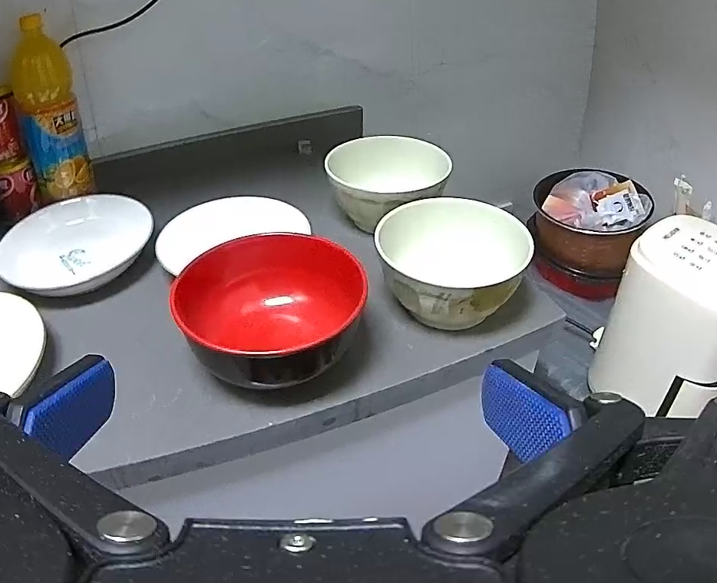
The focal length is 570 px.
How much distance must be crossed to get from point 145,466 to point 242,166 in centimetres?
50.3

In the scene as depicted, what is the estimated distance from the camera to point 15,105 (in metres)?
0.587

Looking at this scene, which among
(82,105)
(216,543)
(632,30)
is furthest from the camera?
(632,30)

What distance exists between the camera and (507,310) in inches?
22.09

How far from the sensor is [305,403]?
480 millimetres

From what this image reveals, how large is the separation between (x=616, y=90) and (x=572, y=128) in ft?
0.446

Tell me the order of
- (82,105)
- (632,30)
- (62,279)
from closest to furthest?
1. (62,279)
2. (82,105)
3. (632,30)

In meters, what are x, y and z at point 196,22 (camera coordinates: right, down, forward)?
(-0.210, -0.354, 0.676)

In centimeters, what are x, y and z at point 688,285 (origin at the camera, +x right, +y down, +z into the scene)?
(39.7, 0.3, 60.6)

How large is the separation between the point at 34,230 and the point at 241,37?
37.9cm

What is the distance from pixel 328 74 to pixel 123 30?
0.309 meters

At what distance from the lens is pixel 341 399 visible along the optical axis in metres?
0.484

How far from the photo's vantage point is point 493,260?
0.581 metres

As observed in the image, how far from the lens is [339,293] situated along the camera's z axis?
1.716 feet

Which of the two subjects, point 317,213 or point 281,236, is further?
point 317,213

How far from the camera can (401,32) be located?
0.817 metres

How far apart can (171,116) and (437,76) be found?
0.436 m

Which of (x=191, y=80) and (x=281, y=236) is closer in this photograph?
(x=281, y=236)

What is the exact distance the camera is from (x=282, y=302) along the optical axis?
535 millimetres

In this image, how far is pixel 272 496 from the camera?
0.446m

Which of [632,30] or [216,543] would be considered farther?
[632,30]

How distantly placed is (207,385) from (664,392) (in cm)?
55.1

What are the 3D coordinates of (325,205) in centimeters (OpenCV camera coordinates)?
(-4.1, -10.9, 72.3)
